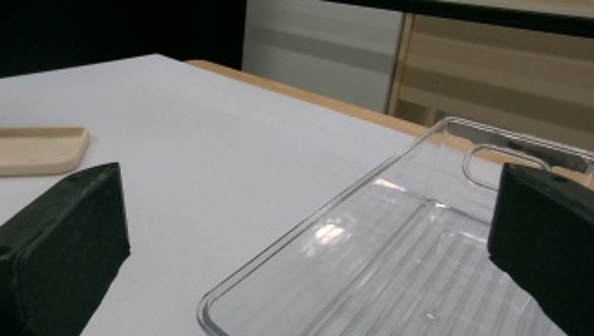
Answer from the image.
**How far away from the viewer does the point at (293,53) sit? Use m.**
around 1.758 m

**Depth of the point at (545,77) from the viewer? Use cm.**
around 125.8 cm

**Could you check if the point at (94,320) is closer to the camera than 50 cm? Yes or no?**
yes

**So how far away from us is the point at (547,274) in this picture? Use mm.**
around 82 mm

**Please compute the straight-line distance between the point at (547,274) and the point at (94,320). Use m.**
around 0.202 m

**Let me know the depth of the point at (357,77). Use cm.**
around 161.5 cm

